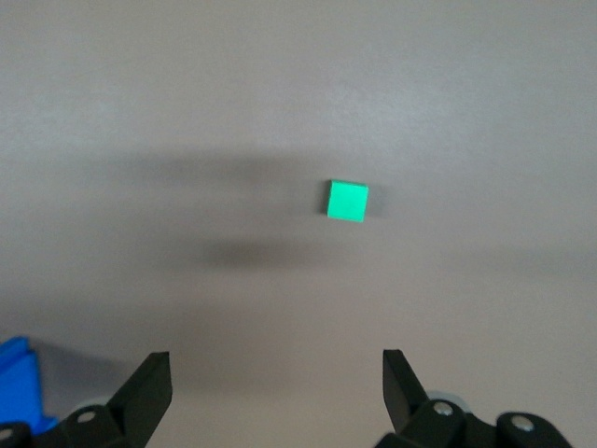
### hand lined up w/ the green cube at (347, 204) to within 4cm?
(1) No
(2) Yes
(1) No

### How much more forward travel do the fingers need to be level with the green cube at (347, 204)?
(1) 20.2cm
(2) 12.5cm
(1) 20.2cm

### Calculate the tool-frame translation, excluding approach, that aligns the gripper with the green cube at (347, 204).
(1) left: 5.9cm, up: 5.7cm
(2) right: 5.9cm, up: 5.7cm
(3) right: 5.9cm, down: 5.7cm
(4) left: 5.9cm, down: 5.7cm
(2) right: 5.9cm, up: 5.7cm

